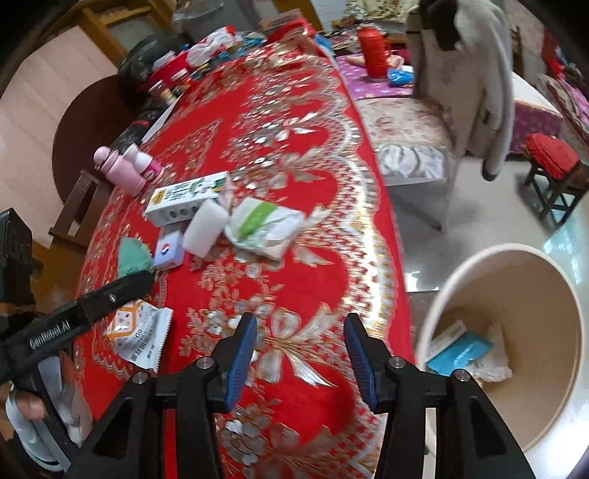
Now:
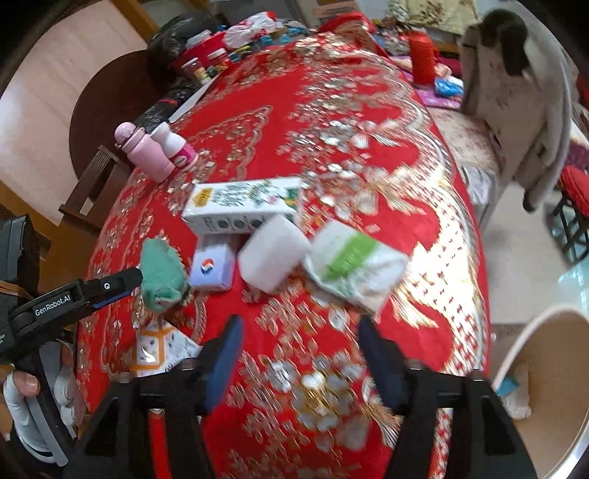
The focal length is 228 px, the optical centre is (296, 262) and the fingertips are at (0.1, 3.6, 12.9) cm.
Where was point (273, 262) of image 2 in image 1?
[203, 234]
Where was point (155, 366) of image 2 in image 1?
[129, 333]
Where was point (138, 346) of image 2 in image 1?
[116, 319]
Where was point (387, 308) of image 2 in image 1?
[288, 255]
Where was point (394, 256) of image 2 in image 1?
[289, 213]
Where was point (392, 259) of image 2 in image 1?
[287, 215]
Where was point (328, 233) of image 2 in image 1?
[242, 206]
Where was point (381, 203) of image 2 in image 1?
[290, 179]
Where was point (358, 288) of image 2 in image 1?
[260, 241]
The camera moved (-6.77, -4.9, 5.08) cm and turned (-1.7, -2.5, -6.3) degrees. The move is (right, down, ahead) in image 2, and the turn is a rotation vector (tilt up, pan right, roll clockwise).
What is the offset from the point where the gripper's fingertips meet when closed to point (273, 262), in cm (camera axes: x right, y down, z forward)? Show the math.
Same point in image 1: (203, 234)
Lens distortion: too large to triangulate
Depth ≈ 18.1 cm
Right of the camera = (x − centre x) × depth / focal length = (273 − 296) × 18.1 / 228 = -1.8 cm
Down from the camera = (y − centre y) × depth / focal length = (262 − 262) × 18.1 / 228 = 0.0 cm
Offset = (right, down, depth) − fingertips = (-1.8, 0.0, 18.1) − (0.1, 3.6, 12.9) = (-1.9, -3.6, 5.2) cm
Between the fingers? no
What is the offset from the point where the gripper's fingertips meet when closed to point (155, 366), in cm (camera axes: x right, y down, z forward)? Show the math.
Same point in image 1: (129, 333)
Lens distortion: too large to triangulate
Depth ≈ 18.6 cm
Right of the camera ≈ -14.6 cm
Down from the camera ≈ 10.9 cm
Offset = (right, down, depth) − fingertips = (-14.6, 10.9, 18.6) − (0.1, 3.6, 12.9) = (-14.7, 7.3, 5.7) cm
Between the fingers? no
